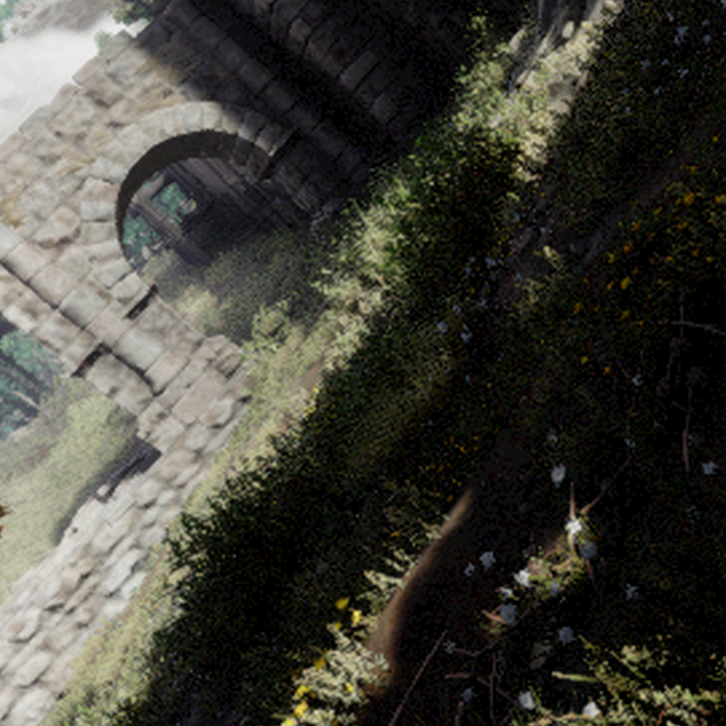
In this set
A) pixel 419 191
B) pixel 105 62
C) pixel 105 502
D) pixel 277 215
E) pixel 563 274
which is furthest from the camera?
pixel 277 215

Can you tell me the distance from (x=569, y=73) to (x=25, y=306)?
12996mm

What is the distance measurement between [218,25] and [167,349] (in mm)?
6625

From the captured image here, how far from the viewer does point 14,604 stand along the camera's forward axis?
19136mm

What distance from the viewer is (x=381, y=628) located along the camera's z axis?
10.9 feet

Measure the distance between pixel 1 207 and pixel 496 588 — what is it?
52.6 ft

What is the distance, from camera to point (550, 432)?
9.88 feet

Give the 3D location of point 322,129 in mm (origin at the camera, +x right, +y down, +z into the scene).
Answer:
(-801, -4893, 17509)

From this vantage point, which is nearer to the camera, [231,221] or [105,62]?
[105,62]

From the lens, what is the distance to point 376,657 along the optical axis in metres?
3.07

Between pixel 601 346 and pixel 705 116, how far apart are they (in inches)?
41.6

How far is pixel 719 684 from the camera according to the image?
5.78 ft

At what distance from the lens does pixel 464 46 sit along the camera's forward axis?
1354 centimetres

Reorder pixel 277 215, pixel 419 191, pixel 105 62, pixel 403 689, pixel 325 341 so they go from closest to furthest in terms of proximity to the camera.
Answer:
pixel 403 689
pixel 419 191
pixel 325 341
pixel 105 62
pixel 277 215

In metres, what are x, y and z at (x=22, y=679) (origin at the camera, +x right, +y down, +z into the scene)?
(-5.42, 4.97, 16.12)

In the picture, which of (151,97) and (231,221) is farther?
(231,221)

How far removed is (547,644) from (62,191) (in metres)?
16.3

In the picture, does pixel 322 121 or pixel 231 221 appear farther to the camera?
pixel 231 221

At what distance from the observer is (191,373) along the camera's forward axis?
673 inches

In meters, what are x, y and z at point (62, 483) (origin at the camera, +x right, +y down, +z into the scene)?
(-8.89, 3.34, 28.63)

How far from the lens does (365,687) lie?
10.5 ft

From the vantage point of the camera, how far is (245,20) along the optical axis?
55.9 ft

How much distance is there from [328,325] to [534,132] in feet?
20.1
